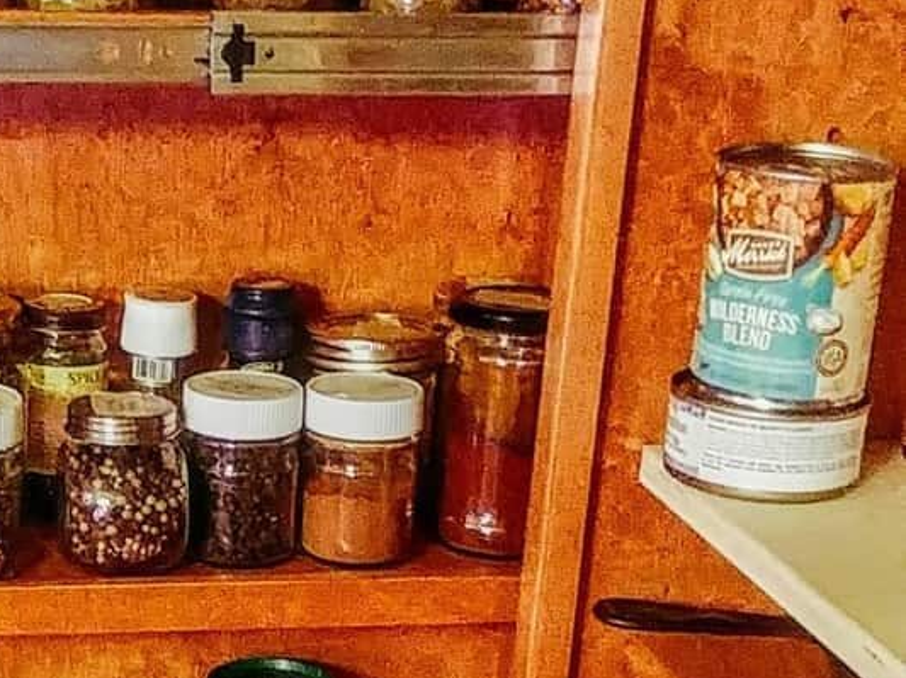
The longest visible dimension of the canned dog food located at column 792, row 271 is 0.1 m.
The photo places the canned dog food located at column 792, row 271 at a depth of 1.3 m.
